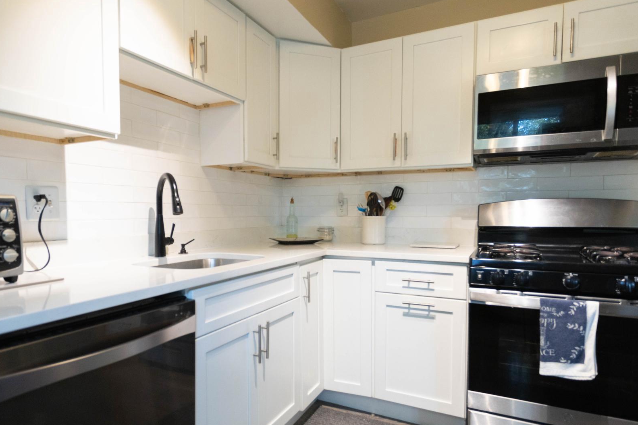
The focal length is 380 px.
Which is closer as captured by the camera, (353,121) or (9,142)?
(9,142)

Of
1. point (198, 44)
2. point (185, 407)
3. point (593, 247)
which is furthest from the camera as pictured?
point (593, 247)

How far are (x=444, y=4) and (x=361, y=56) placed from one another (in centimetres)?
77

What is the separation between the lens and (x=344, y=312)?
2218 millimetres

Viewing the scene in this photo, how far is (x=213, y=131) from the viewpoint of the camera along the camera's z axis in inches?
86.3

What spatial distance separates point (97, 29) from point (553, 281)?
6.76 ft

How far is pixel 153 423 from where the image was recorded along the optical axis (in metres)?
1.08

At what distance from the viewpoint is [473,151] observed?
2249mm

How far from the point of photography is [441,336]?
2.00 meters

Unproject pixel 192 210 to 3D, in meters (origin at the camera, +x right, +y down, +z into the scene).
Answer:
(-0.73, -0.01, 2.14)

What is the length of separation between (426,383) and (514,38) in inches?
77.0

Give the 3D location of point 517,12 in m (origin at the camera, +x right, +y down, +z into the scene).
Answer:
(1.22, -1.23, 2.48)

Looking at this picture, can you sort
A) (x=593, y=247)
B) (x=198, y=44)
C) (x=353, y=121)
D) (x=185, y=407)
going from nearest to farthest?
(x=185, y=407) < (x=198, y=44) < (x=593, y=247) < (x=353, y=121)

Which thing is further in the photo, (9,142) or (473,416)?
(473,416)

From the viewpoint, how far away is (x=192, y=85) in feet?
5.92

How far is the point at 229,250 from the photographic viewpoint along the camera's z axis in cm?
222

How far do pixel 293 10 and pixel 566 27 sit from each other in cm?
145

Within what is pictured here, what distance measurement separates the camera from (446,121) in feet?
7.72

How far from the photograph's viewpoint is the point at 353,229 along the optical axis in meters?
2.87

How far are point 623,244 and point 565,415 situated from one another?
105 centimetres

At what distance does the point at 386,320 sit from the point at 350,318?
21 centimetres

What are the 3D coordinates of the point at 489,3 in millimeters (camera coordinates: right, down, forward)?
(1130, -1388, 2672)

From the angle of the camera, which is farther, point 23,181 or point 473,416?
point 473,416
